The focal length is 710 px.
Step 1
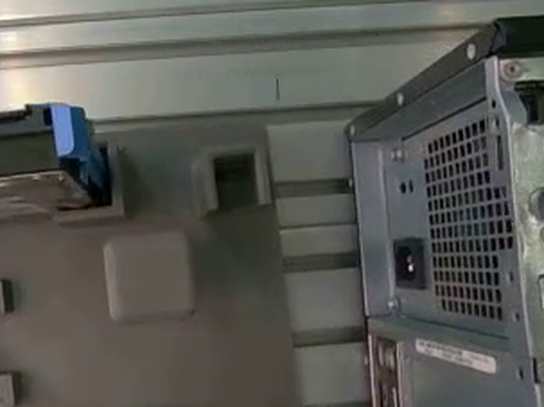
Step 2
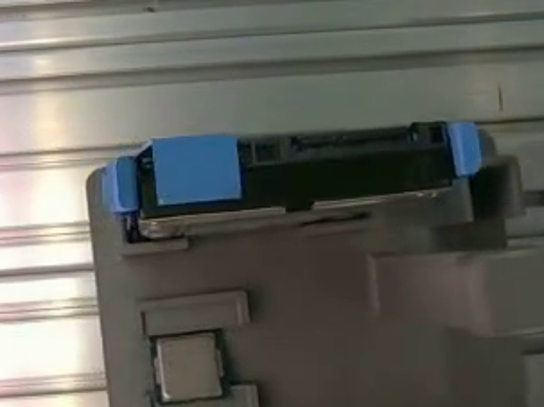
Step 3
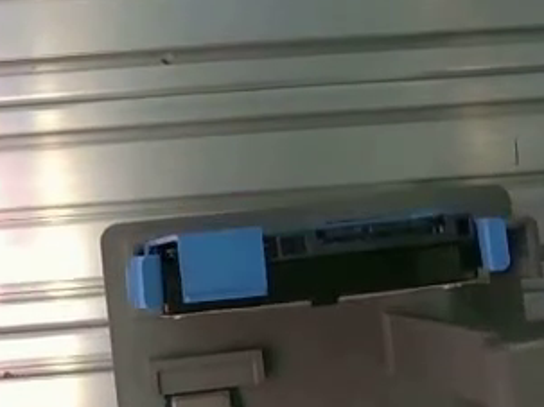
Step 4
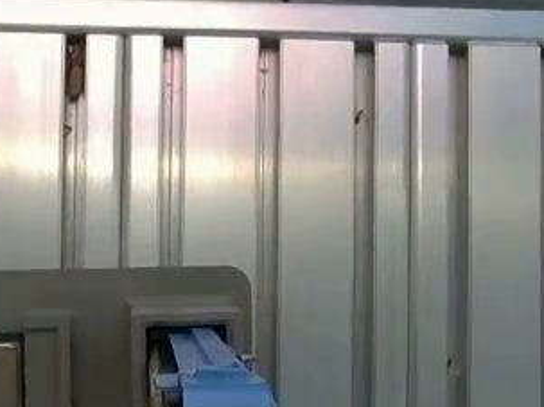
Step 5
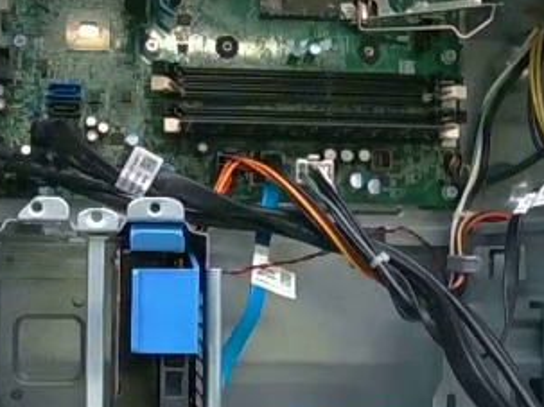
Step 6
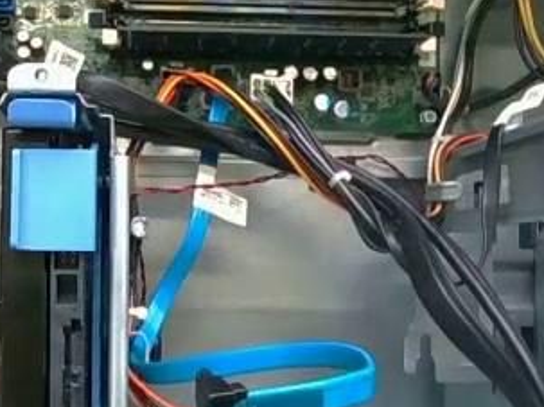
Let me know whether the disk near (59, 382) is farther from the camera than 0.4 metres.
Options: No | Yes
No

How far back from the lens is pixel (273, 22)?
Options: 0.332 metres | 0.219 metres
0.332 metres

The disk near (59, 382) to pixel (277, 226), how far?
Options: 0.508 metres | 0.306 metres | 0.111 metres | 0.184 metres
0.184 metres

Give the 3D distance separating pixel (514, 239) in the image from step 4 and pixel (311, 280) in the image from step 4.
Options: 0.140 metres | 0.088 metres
0.088 metres

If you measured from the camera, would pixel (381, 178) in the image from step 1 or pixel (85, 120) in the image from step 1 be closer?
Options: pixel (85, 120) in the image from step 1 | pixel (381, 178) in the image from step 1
pixel (85, 120) in the image from step 1

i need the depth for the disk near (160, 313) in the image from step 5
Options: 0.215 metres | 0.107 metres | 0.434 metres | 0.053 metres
0.215 metres

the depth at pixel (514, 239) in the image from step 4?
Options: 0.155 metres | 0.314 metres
0.314 metres

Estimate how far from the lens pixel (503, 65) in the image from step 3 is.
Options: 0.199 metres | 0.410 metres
0.410 metres

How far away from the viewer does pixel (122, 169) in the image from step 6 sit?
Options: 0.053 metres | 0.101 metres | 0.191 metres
0.191 metres

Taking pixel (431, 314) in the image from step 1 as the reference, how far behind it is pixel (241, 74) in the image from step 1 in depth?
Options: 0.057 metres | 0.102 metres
0.057 metres

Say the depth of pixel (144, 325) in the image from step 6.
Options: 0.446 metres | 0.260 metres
0.260 metres

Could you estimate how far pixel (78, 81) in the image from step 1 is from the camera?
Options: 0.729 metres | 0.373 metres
0.373 metres

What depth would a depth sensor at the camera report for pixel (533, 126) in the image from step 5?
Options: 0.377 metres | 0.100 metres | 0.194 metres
0.377 metres

